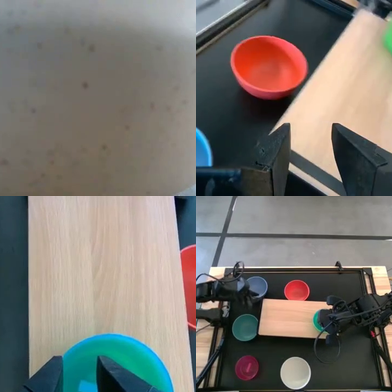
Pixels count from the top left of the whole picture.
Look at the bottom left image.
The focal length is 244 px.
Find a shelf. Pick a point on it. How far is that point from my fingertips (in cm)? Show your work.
Where the fingertips would meet: at (86, 371), depth ≈ 10.9 cm
Shelf: at (100, 270), depth ≈ 29.5 cm
Forward = object depth - fingertip depth = 29.5 - 10.9 = 18.6 cm
Right of the fingertips ≈ 3.6 cm
Down from the fingertips ≈ -9.1 cm
Total distance = sqrt(forward^2 + right^2 + down^2) = sqrt(18.6^2 + 3.6^2 + (-9.1)^2) = 21.0 cm
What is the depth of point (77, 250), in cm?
29.5
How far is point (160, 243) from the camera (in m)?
0.311
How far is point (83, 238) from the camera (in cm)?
29.9
